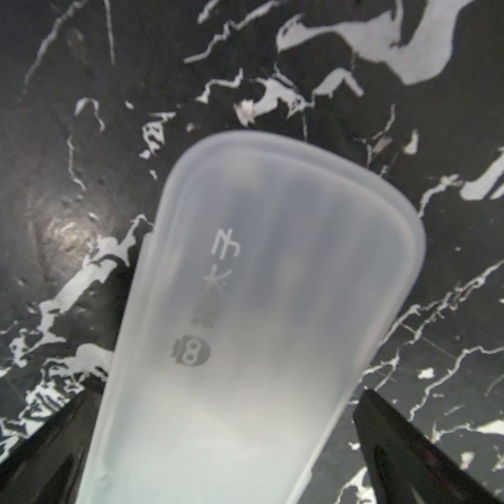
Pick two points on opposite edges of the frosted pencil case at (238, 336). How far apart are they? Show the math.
True size ~ 8.9 cm
Edges: (126, 305), (362, 371)
Size in pixels = sqrt((362 - 126)**2 + (371 - 305)**2) = 245 px
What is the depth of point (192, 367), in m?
0.10
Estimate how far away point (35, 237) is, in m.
0.08
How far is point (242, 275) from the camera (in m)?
0.09
